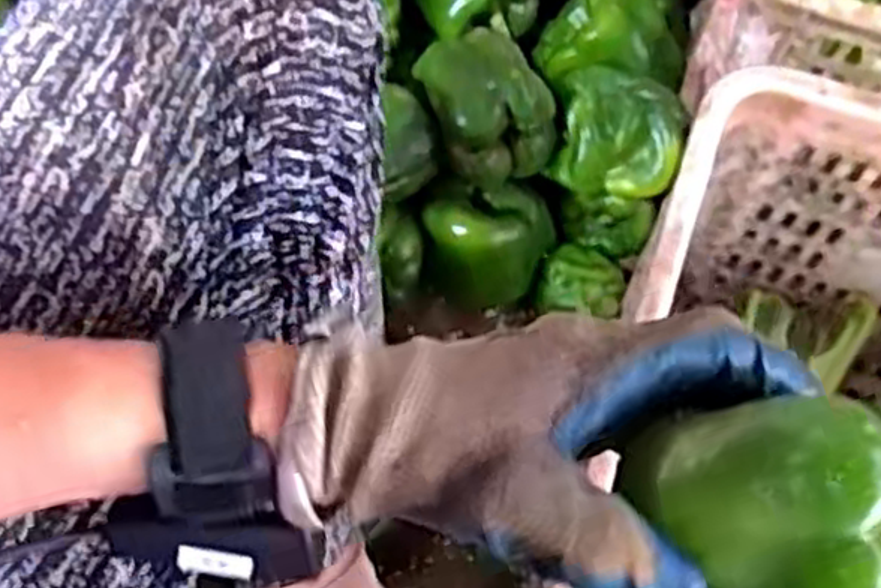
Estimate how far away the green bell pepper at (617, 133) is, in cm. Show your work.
Edge pixels: (560, 134), (685, 133)
True size ~ 8.8 cm
Size in pixels = sqrt((685 - 560)**2 + (134 - 133)**2) = 125 px
Focal length ~ 1050 px
Distance = focal length * true size / size in pixels = 1050 * 8.8 / 125 = 73.9 cm
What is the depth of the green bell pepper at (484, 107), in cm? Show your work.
Edge pixels: (464, 32), (525, 180)
True size ~ 11.1 cm
Size in pixels = sqrt((525 - 464)**2 + (180 - 32)**2) = 160 px
Distance = focal length * true size / size in pixels = 1050 * 11.1 / 160 = 72.8 cm
